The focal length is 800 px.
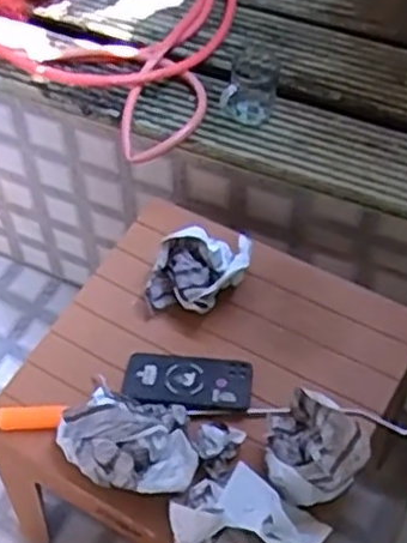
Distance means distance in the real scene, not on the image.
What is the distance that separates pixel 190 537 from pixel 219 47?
0.781m

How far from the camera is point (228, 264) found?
43.46 inches

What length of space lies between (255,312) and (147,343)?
15.9 centimetres

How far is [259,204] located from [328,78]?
0.227m

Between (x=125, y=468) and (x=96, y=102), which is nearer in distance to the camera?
(x=125, y=468)

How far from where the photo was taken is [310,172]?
3.923 feet

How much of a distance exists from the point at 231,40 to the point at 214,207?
26.9 cm

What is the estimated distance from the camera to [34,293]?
1.758m

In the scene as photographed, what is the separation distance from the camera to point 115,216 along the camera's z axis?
152.3 centimetres

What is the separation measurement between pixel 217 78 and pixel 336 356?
46.3 cm

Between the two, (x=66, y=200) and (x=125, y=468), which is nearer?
(x=125, y=468)

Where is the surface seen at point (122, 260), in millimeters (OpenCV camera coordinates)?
(-123, -16, 1203)

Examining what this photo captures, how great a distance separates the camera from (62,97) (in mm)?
1302

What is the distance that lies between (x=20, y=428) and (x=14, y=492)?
1.204ft

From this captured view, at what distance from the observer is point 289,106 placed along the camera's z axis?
1.249 m

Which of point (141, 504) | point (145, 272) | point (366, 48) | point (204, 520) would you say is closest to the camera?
point (204, 520)

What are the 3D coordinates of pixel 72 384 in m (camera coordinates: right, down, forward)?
(-0.183, 0.157, 1.093)

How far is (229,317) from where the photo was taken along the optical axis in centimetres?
115.2

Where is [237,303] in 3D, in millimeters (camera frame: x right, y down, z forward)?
(48, 48, 1161)

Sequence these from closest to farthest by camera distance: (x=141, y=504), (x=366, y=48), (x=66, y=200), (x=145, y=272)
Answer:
(x=141, y=504) → (x=145, y=272) → (x=366, y=48) → (x=66, y=200)

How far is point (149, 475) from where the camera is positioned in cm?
93.2

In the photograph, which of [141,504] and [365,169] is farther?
[365,169]

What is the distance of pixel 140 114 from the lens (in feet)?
4.121
